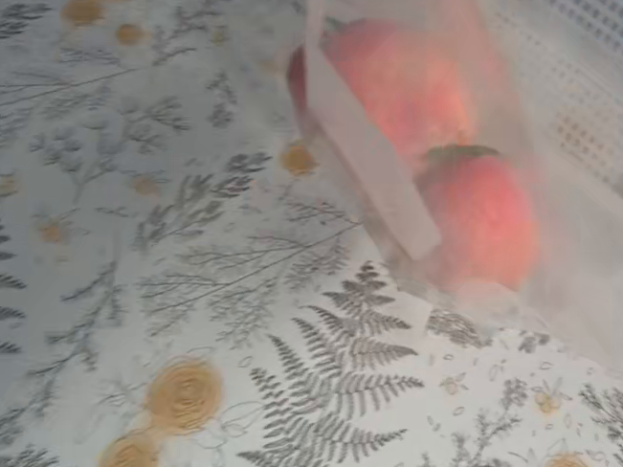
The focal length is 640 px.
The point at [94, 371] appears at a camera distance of 16 in.
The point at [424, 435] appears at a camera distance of 16 in.
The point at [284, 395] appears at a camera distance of 16 in.
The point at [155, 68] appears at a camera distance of 21 in.
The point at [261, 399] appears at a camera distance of 16 in.
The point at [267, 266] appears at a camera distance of 18 in.
